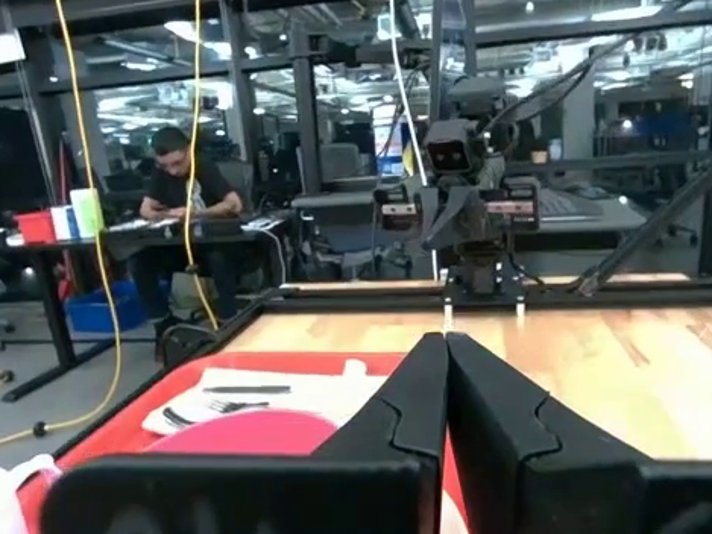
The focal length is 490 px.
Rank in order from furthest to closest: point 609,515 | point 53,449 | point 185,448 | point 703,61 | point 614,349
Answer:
point 703,61, point 53,449, point 614,349, point 185,448, point 609,515

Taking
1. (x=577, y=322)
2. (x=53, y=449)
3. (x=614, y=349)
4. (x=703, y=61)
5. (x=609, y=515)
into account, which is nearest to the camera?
(x=609, y=515)

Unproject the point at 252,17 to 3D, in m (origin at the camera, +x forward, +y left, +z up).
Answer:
(3.667, 0.753, 1.836)

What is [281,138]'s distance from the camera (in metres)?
3.798

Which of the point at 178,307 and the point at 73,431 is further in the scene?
the point at 178,307

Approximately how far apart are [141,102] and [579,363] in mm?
4167

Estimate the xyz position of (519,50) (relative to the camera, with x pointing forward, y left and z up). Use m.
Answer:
(3.743, -1.277, 1.681)

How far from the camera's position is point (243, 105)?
3680 mm

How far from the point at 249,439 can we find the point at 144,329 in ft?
11.100

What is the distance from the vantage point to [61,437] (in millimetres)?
2256

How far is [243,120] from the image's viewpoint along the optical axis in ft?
12.076

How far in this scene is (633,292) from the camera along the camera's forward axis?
0.712 meters

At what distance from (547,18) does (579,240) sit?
133.78 inches

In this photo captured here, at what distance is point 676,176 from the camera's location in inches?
142.84

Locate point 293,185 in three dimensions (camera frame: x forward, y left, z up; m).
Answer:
(3.687, 0.454, 0.601)

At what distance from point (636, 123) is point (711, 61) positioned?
0.652 meters

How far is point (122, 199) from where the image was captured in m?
3.444

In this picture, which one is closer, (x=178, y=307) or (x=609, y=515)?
(x=609, y=515)

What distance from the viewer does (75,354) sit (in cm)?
307.8

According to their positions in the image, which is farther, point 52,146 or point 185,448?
point 52,146

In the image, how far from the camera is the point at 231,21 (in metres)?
3.593

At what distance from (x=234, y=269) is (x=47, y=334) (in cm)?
205.2

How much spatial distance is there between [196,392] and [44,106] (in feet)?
13.408
